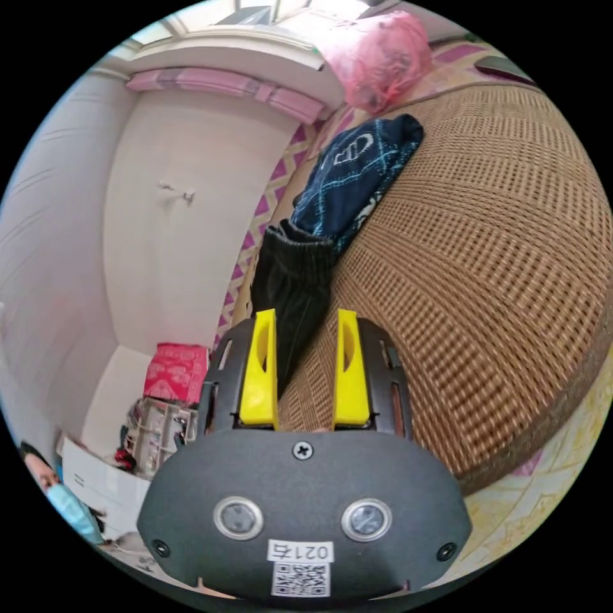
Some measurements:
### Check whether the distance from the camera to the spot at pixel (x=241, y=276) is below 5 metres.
yes

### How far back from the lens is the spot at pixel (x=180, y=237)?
1.76 metres

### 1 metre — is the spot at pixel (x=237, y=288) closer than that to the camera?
no

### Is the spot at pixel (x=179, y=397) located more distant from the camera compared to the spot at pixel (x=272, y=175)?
yes

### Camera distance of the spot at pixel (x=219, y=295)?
2.41 metres

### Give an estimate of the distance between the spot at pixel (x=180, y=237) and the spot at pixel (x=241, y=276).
0.95 metres

